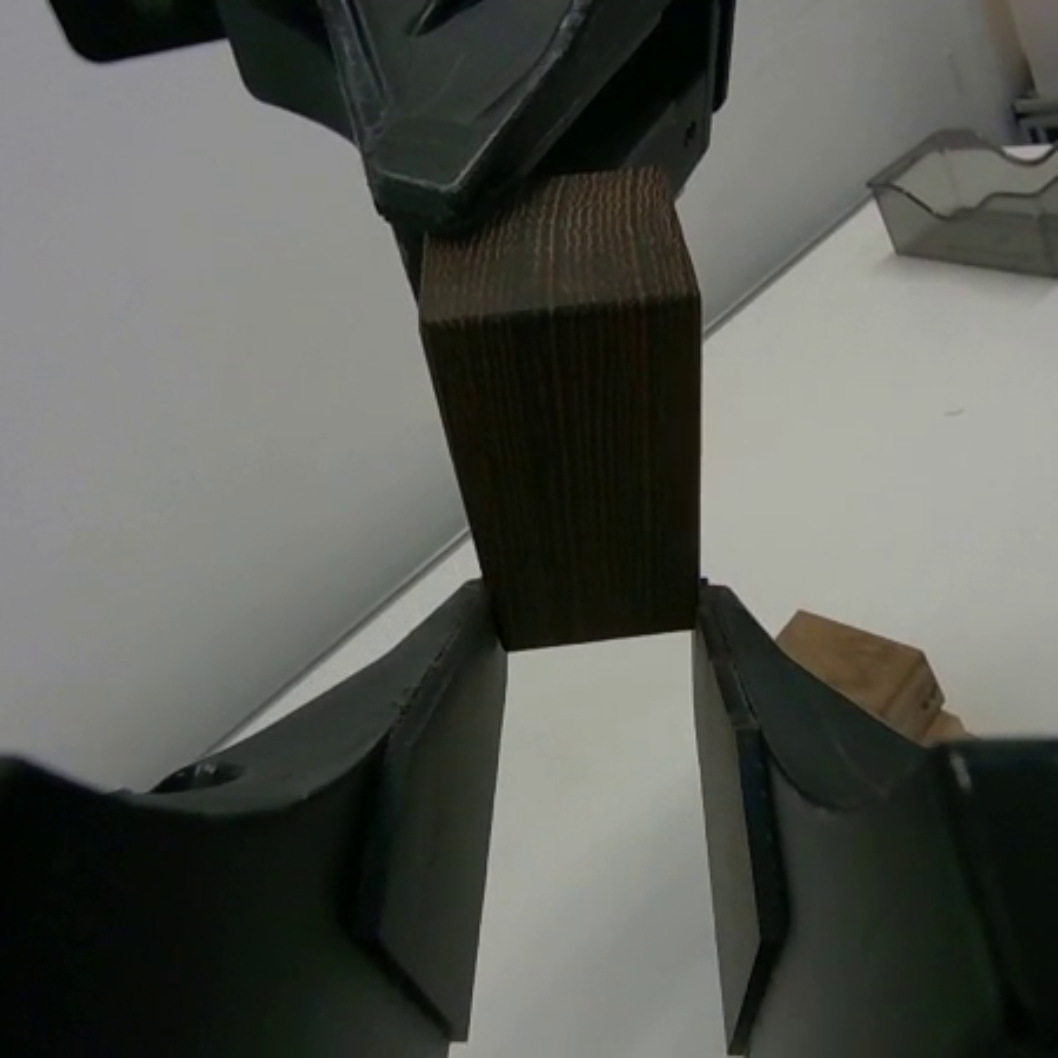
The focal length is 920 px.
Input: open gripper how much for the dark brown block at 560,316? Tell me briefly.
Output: 29 mm wide.
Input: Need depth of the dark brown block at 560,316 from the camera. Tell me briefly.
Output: That's 96 mm.
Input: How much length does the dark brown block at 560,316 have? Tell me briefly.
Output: Best guess, 63 mm.
